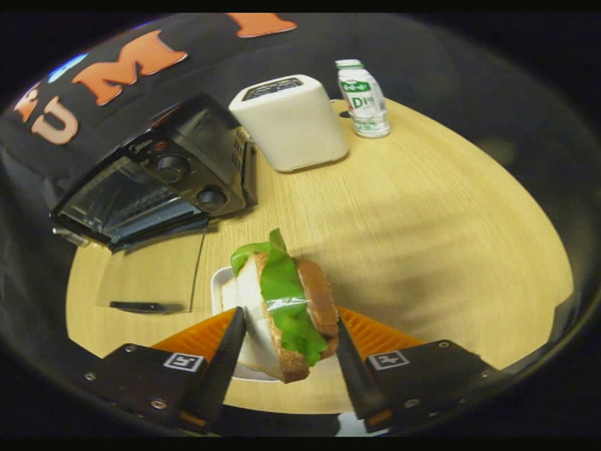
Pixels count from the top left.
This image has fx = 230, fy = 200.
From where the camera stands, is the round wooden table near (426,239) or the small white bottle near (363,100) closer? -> round wooden table
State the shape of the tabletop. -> Round
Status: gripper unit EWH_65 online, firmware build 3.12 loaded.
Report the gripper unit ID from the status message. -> EWH_65
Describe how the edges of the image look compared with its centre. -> Darker and curved, like a fisheye view
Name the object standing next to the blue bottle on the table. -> The bottle is white and green, not blue; a white toaster-like appliance is beside it
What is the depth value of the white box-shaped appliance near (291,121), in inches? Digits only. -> 10.0
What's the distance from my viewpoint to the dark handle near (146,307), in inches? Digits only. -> 10.9
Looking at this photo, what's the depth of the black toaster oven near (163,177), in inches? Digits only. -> 7.9
